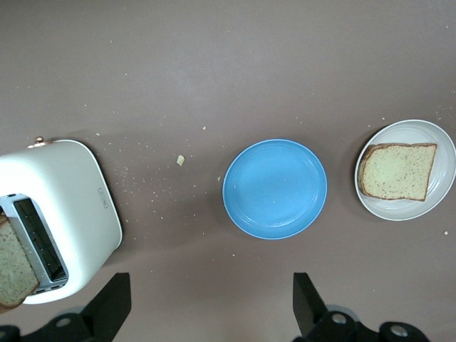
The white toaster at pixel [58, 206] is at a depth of 377 millimetres.
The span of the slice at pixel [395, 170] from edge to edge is 139 millimetres.
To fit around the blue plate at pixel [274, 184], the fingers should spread 198 millimetres.
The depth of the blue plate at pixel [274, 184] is 538 millimetres.
